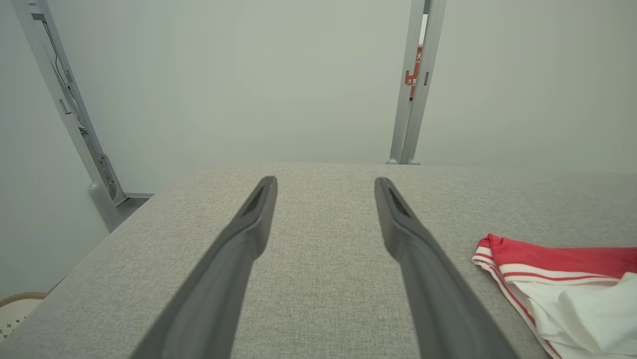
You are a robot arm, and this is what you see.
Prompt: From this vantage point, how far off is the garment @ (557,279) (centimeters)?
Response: The z-distance from the camera to the garment @ (557,279) is 21.4 centimeters.

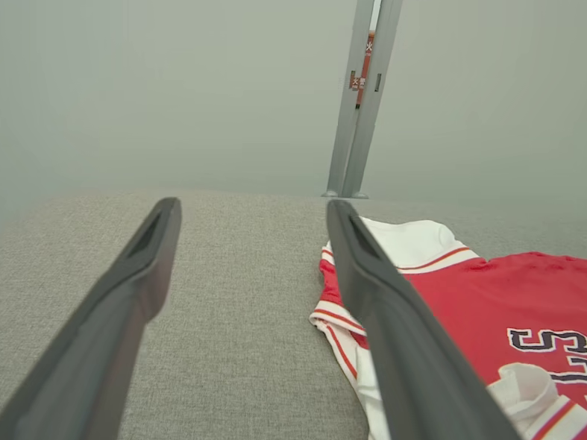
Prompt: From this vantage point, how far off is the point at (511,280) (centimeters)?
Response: The z-distance from the camera to the point at (511,280) is 36.7 centimeters.

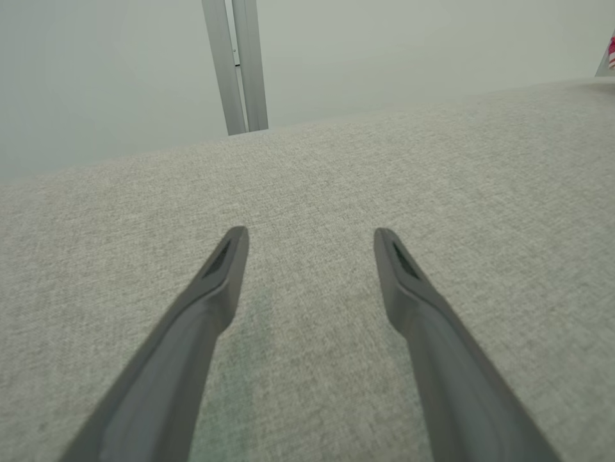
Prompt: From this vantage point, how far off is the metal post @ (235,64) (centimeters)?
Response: The z-distance from the camera to the metal post @ (235,64) is 50.2 centimeters.

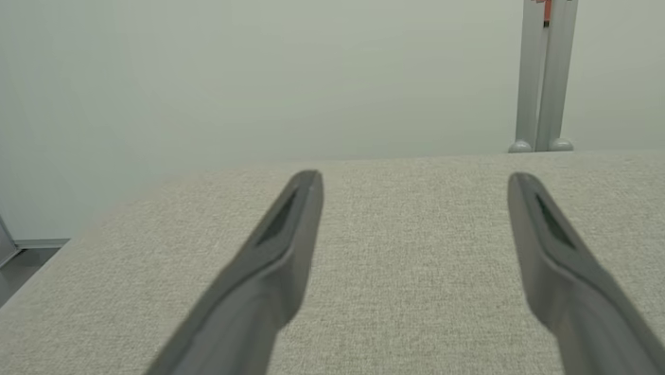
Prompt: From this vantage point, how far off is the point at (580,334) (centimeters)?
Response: The z-distance from the camera to the point at (580,334) is 6.7 centimeters.

